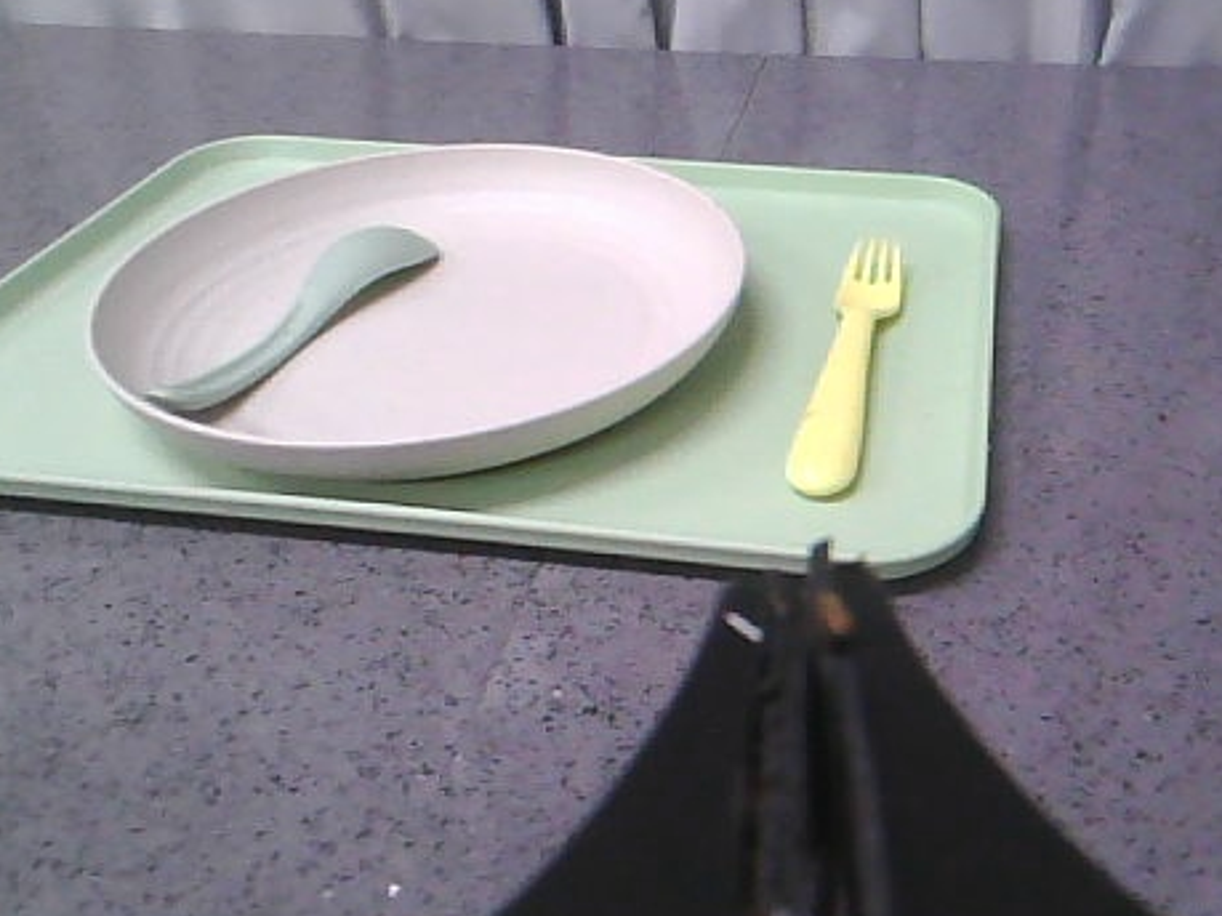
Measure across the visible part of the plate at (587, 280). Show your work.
Real size ≈ 21.8 cm
Opposite edges: (89, 346), (740, 281)
Size in the image = sqrt((740 - 89)^2 + (346 - 281)^2) = 654 px
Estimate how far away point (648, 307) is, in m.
0.507
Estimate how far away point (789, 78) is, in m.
0.743
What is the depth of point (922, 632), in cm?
35.4
